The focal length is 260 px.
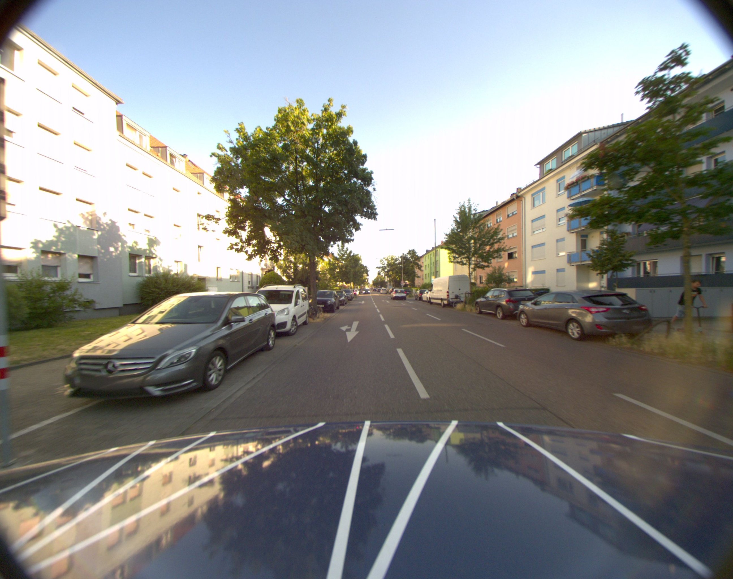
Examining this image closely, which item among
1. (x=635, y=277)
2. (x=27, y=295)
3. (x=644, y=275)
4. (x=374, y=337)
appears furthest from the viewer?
(x=644, y=275)

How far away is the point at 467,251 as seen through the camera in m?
17.1

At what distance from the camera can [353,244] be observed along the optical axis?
14.8 m

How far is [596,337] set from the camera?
708 cm

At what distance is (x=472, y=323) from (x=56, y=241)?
19230 millimetres

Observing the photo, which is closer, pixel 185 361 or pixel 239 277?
pixel 185 361

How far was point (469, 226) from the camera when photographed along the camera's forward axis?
16894 mm

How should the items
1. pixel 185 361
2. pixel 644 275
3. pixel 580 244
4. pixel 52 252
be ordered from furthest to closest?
pixel 580 244
pixel 644 275
pixel 52 252
pixel 185 361

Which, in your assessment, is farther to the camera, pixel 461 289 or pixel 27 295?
pixel 461 289

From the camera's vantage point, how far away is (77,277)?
12453 millimetres

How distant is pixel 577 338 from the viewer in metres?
7.56

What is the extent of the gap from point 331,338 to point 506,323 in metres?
8.15

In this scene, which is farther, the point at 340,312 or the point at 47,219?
the point at 340,312

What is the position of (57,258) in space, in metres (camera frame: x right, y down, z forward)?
(-14.29, -1.54, 11.86)

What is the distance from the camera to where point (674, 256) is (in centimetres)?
1614

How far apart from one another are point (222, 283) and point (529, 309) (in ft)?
85.5

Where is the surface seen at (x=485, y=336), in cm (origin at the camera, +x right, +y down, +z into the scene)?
(389, 147, 852)

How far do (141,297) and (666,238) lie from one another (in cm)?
2379

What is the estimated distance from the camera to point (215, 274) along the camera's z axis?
24.4 meters

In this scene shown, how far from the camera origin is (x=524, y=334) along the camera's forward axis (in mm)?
8919

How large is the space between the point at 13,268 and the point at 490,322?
20.4 metres

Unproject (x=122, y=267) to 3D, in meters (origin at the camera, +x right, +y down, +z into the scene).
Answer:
(-14.42, -1.49, 15.11)

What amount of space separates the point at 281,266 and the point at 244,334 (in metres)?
31.7
